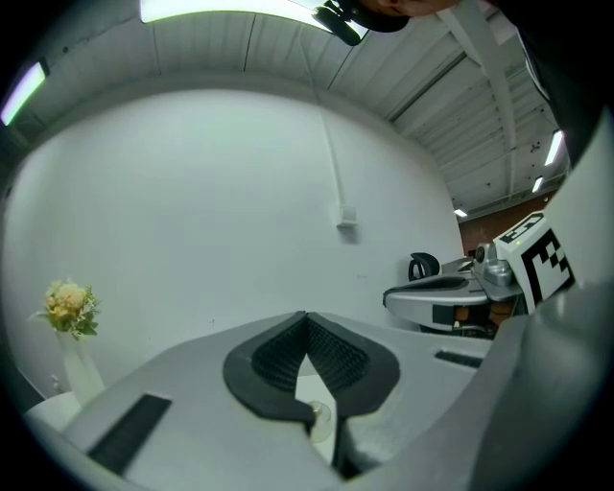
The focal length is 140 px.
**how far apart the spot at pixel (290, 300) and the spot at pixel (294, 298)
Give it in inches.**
0.6 in.

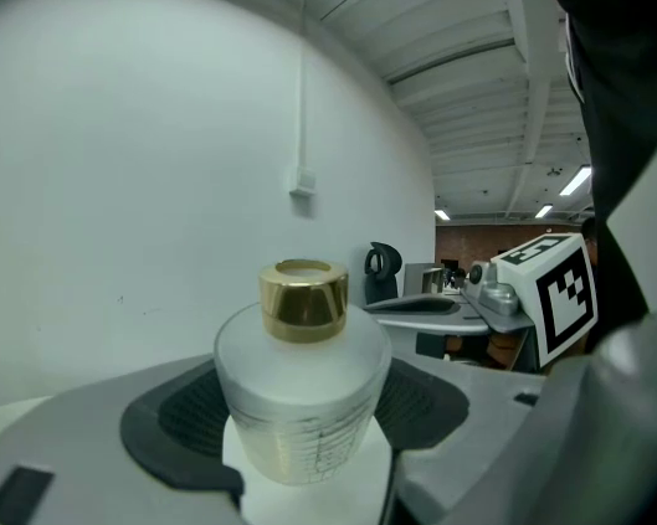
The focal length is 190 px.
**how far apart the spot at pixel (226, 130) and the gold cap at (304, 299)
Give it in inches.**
23.8 in.

